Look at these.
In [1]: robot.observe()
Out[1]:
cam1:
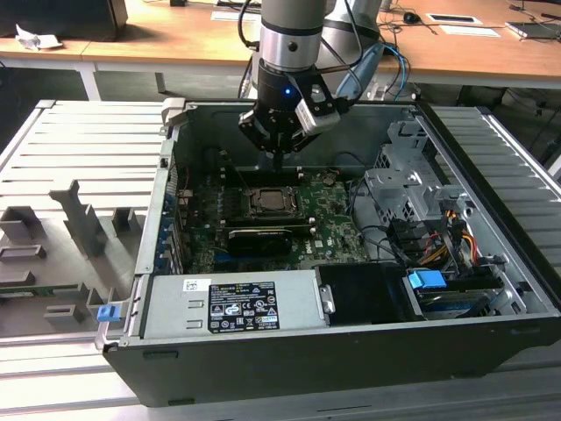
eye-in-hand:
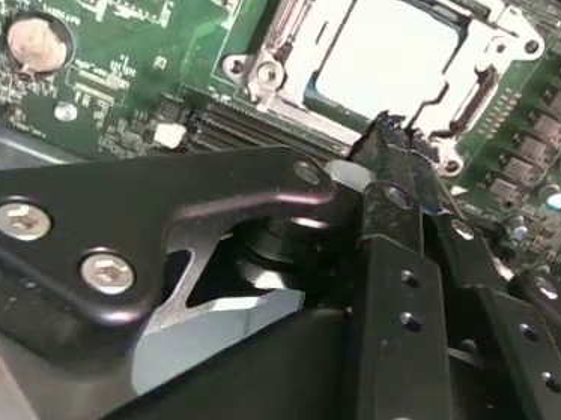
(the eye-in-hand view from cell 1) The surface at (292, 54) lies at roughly 21.1 cm from the camera.
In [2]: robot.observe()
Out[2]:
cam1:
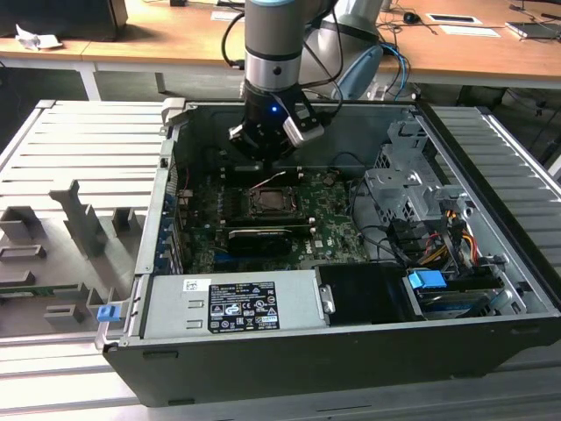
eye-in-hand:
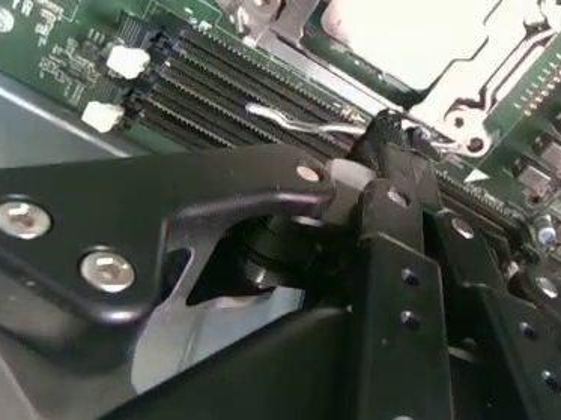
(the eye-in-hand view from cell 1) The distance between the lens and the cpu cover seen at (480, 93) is 21.4 cm.
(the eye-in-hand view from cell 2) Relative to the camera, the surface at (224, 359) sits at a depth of 7.4 cm.
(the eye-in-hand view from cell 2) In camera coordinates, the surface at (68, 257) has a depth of 7.2 cm.
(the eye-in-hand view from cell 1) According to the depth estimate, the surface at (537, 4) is 20.0 cm from the camera.
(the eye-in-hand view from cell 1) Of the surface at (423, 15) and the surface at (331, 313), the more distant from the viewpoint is the surface at (423, 15).
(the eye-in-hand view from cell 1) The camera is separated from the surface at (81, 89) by 23.4 cm.
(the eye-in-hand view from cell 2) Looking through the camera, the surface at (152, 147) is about 20.7 cm away.
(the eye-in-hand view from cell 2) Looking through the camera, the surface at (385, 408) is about 6.5 cm away.
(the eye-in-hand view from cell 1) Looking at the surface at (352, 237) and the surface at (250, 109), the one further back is the surface at (250, 109).
